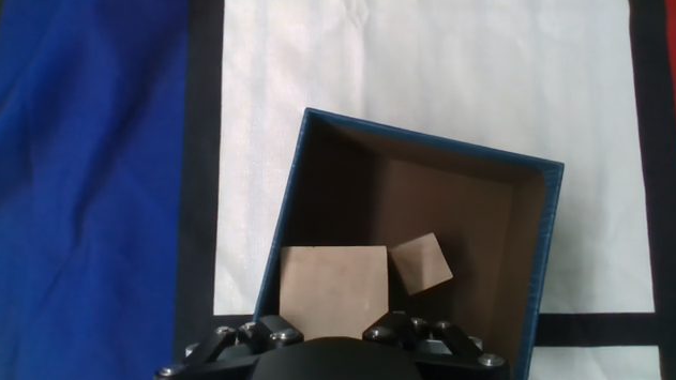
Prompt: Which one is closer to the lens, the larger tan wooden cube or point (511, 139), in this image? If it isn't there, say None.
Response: The larger tan wooden cube

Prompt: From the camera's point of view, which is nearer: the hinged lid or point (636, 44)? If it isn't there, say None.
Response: None

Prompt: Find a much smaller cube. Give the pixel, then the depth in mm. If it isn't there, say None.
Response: (422, 263), 298 mm

